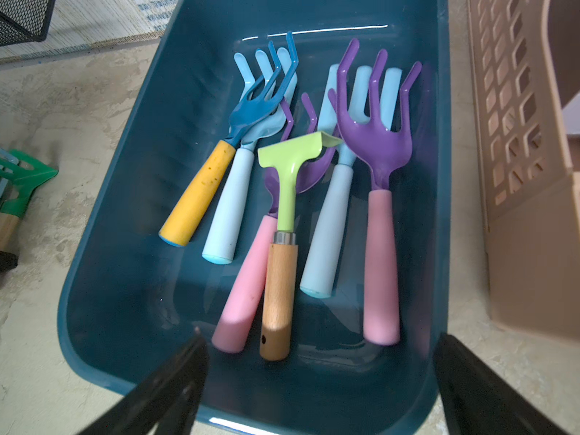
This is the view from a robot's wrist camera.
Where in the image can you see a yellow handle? (204, 187)
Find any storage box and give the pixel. (103, 264)
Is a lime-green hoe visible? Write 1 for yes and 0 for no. 1
